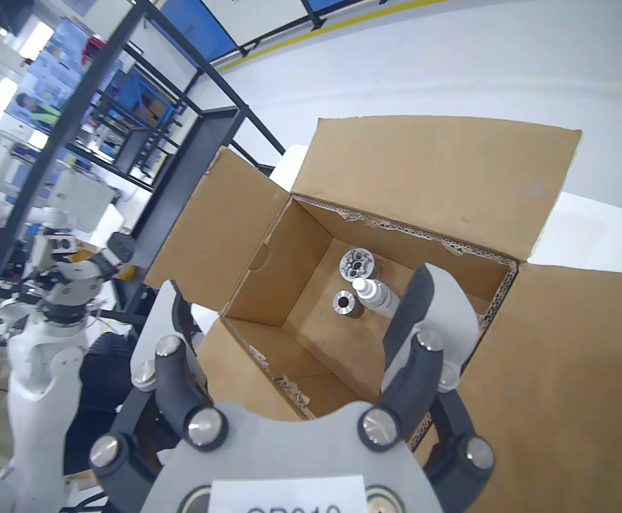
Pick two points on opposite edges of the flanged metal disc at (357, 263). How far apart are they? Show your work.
Real size ≈ 6.1 cm
Endpoints: (338, 267), (374, 260)
Size in the image = √((374 - 338)² + (267 - 260)²) = 37 px
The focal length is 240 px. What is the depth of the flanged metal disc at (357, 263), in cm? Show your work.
Depth = focal length · real size / size in the image = 240 · 6.1 / 37 = 39.6 cm
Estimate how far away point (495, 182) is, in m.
0.200
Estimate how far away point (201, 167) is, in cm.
74.3
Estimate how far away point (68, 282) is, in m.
0.309
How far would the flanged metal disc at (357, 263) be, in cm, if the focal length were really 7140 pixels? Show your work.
Depth = focal length · real size / size in the image = 7140 · 6.1 / 37 = 1177.1 cm
